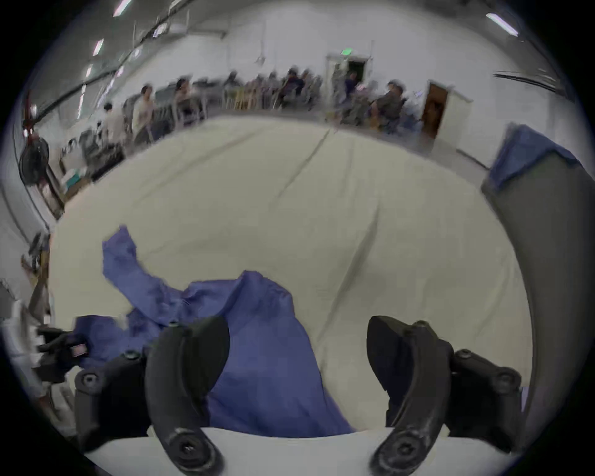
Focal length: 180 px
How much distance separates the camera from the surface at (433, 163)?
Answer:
The camera is 63.6 cm from the surface at (433, 163).
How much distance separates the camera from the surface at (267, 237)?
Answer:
The camera is 29.2 cm from the surface at (267, 237).
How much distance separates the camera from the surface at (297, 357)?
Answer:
The camera is 17.9 cm from the surface at (297, 357).
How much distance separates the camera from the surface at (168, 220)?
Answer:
The camera is 30.5 cm from the surface at (168, 220).
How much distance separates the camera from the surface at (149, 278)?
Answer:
The camera is 22.2 cm from the surface at (149, 278).
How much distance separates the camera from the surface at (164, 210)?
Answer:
The camera is 32.5 cm from the surface at (164, 210).
